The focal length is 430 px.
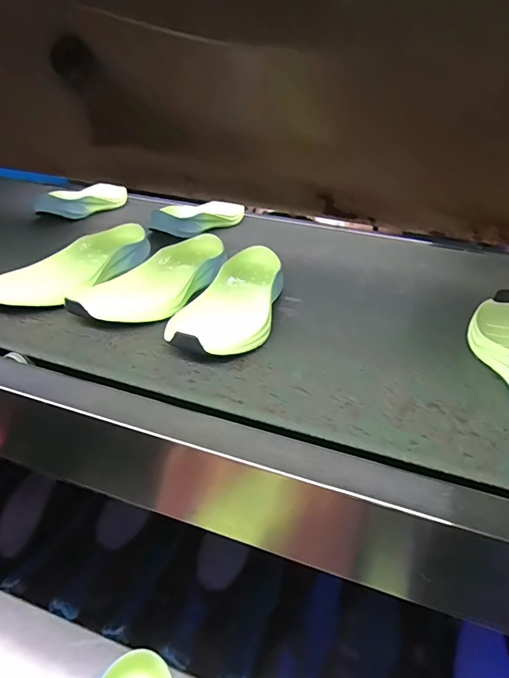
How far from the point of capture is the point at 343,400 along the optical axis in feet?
1.379

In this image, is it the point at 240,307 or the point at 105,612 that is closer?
the point at 240,307

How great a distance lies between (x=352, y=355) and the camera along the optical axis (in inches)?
19.36

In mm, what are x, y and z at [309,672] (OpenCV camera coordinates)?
(82, 500, 637)

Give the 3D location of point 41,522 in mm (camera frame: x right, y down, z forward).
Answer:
(-395, 340, 787)

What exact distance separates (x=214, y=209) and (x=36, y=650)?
848 mm

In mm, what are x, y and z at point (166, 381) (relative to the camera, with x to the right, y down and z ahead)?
(-88, 43, 423)

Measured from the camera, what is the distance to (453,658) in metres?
0.605

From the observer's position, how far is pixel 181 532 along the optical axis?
726 mm

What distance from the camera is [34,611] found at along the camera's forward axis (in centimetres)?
62.6

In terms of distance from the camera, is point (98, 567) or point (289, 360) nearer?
point (289, 360)

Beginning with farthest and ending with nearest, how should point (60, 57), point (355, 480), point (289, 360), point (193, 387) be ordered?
point (289, 360) → point (193, 387) → point (355, 480) → point (60, 57)

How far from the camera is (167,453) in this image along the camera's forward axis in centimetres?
81.6

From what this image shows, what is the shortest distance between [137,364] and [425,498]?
0.971ft

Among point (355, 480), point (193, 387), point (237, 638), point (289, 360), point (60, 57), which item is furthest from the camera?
point (237, 638)

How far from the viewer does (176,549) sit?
0.716 m

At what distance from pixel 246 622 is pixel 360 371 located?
467mm

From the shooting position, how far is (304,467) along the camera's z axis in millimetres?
325

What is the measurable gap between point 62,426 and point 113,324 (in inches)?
14.86

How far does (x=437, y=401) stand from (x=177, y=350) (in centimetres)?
27.6

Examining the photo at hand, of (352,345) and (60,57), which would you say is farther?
(352,345)

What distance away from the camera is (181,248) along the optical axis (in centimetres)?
66.6

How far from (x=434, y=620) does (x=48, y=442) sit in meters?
0.700
